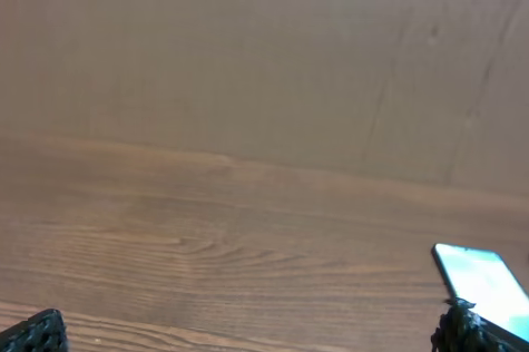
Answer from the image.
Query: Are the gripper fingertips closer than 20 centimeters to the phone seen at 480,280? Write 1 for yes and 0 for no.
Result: 0
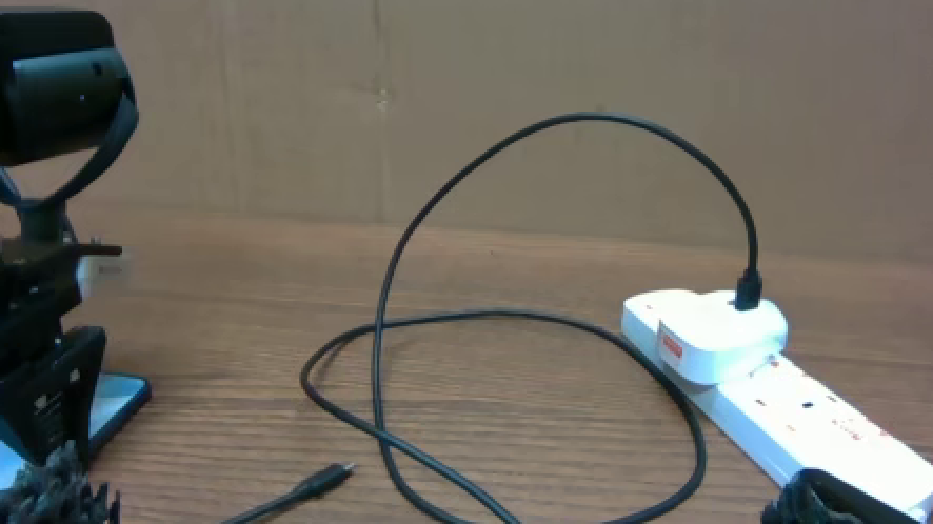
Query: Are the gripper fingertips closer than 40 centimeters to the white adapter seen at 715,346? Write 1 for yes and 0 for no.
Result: 1
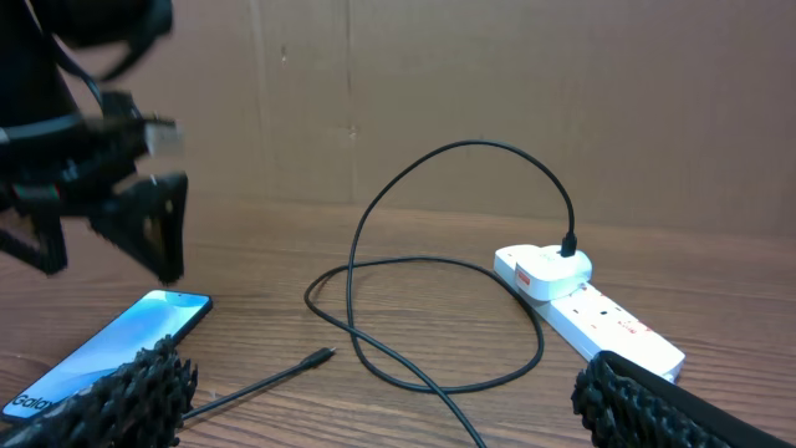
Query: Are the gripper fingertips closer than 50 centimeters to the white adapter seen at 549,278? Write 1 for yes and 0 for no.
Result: 1
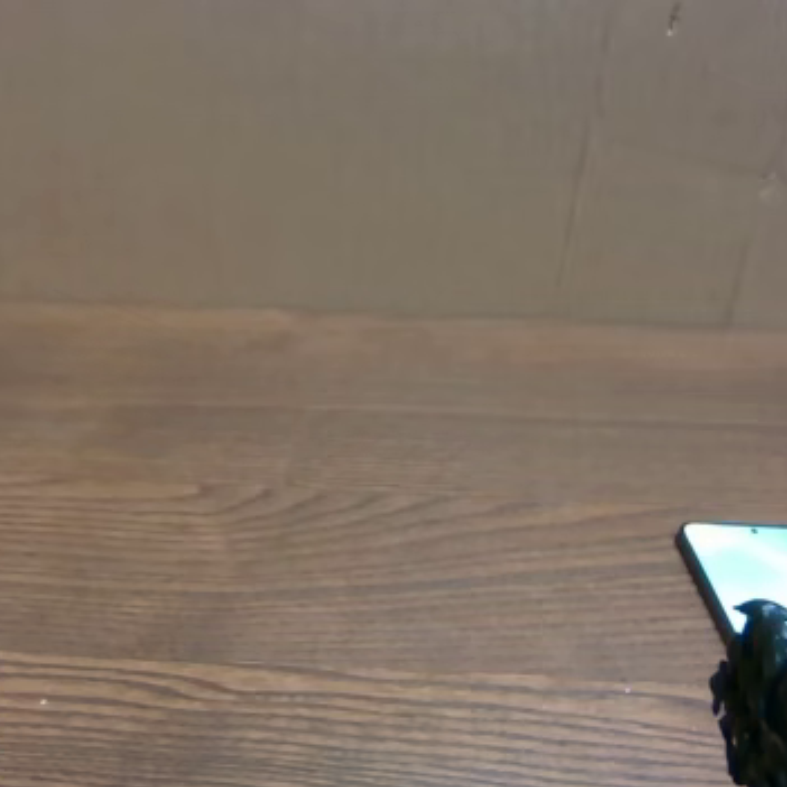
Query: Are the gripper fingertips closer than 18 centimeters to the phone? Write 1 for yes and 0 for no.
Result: 0
